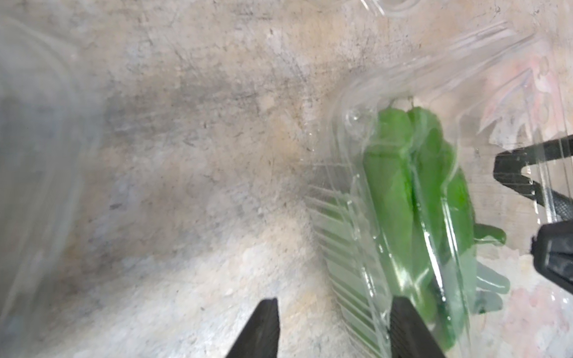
Q: i need the depth for the point at column 224, row 300
[centimetres] Just the number.
A: 14.4
Q: How far is the point at column 105, row 238 from the point at column 356, row 63 in centimetres? Just the number.
A: 12.7
Q: Estimate depth: the point at column 105, row 238. [centimetres] Just the number.
A: 12.3
Q: How far off is the point at column 356, row 63 from whoever took this picture in centimetres? Just the number.
A: 16.6
